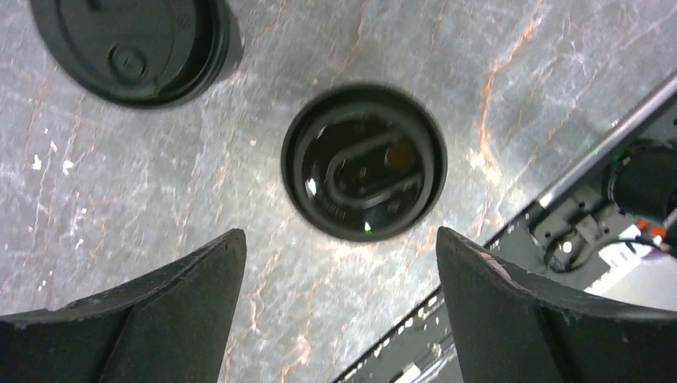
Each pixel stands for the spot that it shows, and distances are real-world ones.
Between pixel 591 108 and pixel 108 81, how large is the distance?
1.155 feet

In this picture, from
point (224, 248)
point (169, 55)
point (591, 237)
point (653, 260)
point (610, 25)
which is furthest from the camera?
point (653, 260)

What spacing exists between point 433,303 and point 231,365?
223mm

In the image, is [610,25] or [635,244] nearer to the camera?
[610,25]

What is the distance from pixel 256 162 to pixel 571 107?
0.28m

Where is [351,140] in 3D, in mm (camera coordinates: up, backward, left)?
(25, -168, -4)

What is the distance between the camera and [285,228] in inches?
12.54

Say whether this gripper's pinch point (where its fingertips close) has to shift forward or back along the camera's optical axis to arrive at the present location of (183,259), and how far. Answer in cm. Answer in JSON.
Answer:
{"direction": "back", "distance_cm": 4.2}

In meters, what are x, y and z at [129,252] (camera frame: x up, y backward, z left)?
(-0.056, -0.320, 0.200)

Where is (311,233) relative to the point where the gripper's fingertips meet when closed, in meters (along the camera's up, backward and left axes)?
(-0.019, -0.172, 0.028)

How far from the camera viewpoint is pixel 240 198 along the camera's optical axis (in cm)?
30.8

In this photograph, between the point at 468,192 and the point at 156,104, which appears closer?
the point at 156,104

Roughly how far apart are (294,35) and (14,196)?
0.922ft

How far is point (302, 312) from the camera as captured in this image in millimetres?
348

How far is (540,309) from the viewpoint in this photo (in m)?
0.07

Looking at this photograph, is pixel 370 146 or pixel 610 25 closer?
pixel 370 146

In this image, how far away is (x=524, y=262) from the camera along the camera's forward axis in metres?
0.34

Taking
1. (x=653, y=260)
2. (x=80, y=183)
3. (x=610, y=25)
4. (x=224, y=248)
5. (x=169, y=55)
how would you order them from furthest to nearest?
(x=653, y=260) → (x=80, y=183) → (x=610, y=25) → (x=169, y=55) → (x=224, y=248)

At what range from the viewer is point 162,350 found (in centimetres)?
8.0

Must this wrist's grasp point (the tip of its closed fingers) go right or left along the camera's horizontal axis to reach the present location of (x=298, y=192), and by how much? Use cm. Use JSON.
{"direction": "left", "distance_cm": 2.2}

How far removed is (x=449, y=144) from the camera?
300mm

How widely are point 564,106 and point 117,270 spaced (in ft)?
1.42

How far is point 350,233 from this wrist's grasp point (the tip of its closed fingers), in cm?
3.6

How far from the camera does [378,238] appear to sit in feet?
0.62

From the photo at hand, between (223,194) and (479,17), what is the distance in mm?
258

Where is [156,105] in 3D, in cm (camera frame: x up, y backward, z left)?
(4.5, -17.6, 9.6)

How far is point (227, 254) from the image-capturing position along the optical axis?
0.12 meters
